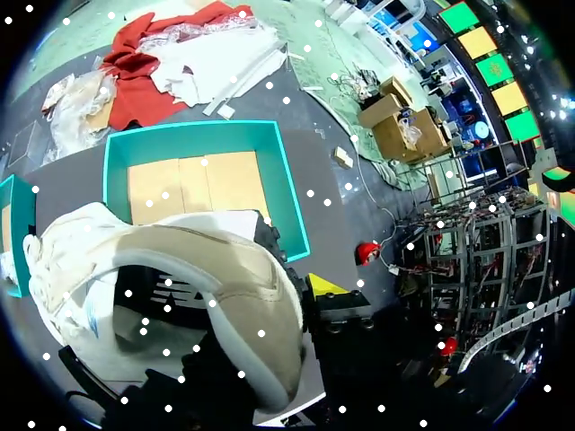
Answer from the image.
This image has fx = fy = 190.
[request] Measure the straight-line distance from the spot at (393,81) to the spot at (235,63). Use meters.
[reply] 2.93 meters
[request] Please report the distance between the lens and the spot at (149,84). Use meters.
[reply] 0.98 meters
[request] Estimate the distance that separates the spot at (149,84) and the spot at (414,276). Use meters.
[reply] 3.19 meters
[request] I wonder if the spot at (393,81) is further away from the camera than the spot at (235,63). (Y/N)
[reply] Y
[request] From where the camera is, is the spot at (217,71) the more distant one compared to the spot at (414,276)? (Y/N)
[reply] N
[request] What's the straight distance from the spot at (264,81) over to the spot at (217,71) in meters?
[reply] 0.49 meters
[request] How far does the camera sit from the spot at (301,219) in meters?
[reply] 0.38 meters
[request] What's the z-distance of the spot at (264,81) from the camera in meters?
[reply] 1.57 meters
